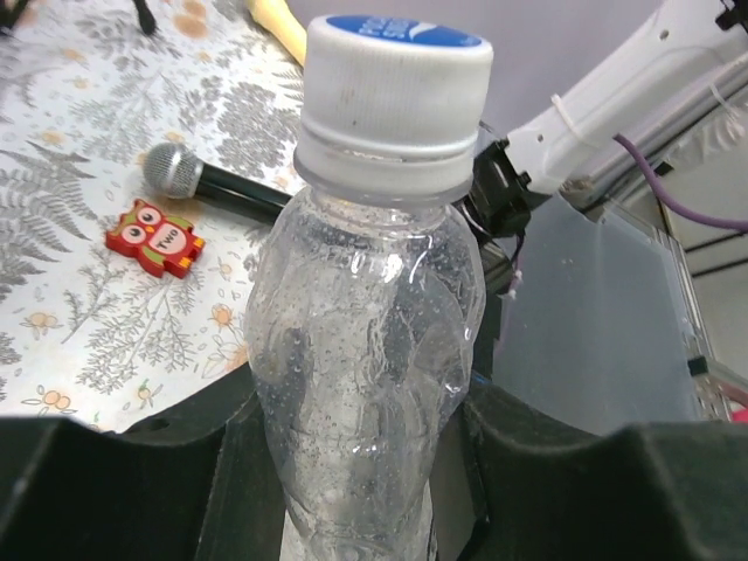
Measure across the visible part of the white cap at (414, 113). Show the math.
True span: about 2.6 cm
Edges: (304, 102), (478, 120)
Apparent span = sqrt((478 - 304)^2 + (120 - 102)^2) = 175 px
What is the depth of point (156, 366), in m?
0.36
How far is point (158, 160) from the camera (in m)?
0.40
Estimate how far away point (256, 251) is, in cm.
45.0
